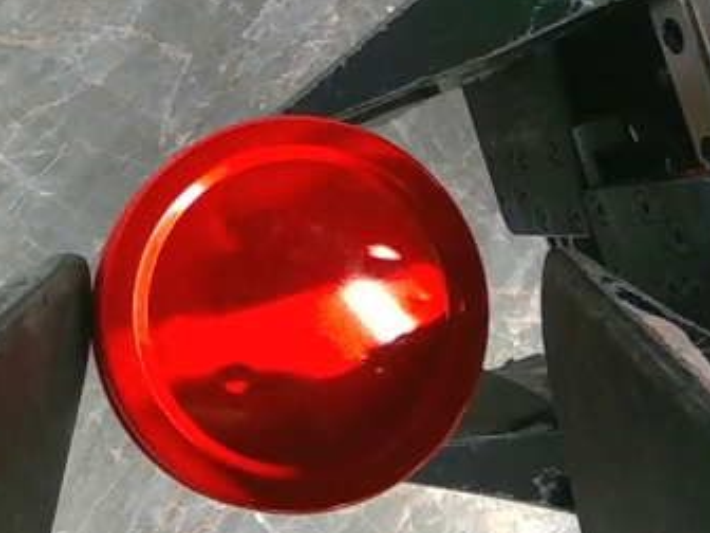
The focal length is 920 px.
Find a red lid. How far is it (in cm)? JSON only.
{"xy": [294, 322], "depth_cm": 14.0}
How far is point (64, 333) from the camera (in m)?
0.131
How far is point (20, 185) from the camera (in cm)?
31.6
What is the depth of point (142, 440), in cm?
13.3
